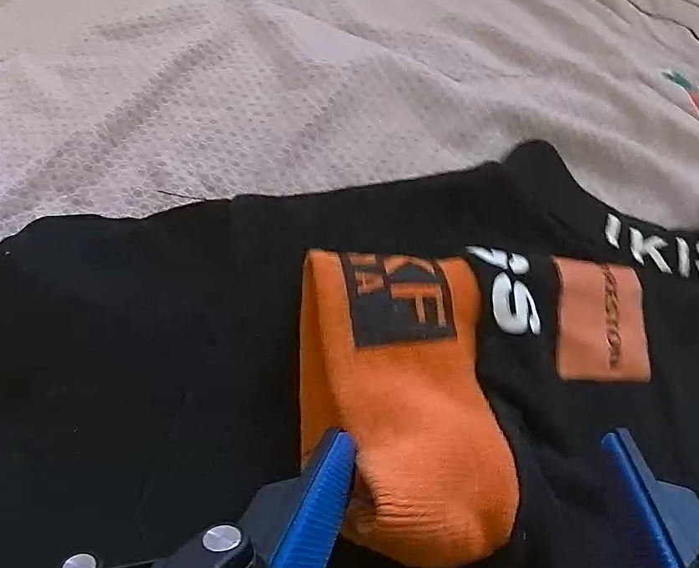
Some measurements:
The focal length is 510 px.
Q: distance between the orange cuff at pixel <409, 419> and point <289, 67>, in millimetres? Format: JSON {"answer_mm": 166}
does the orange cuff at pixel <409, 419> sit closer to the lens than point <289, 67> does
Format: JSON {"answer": true}
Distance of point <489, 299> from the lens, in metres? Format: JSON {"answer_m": 0.156}
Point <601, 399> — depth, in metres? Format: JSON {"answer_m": 0.156}
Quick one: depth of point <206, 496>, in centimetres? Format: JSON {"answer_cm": 12.5}
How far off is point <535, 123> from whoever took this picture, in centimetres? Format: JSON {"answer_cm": 22.1}
